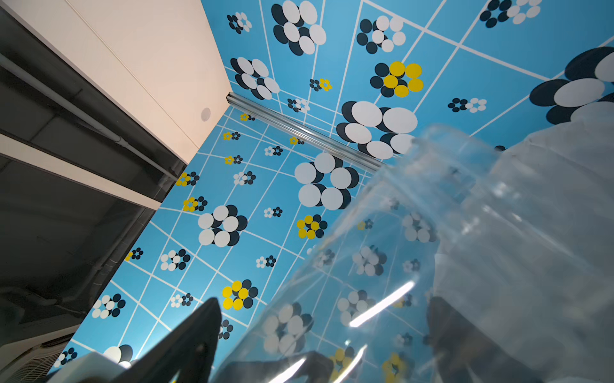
From the viewpoint of this photo, the spot at (403, 98) is 20 in away.
The z-distance from the camera to the spot at (340, 98) is 24 in.
From the camera, the spot at (403, 49) is more distant than the spot at (434, 334) by 13 in.
The spot at (327, 96) is at a depth of 24 in.
The camera is separated from the spot at (235, 173) by 29 in.
The photo places the spot at (145, 260) at a depth of 25 in.
As the crow flies, the spot at (403, 98) to the spot at (145, 260) is 33 in.
A straight line from the spot at (434, 334) to the spot at (327, 96) would be 24 in long.
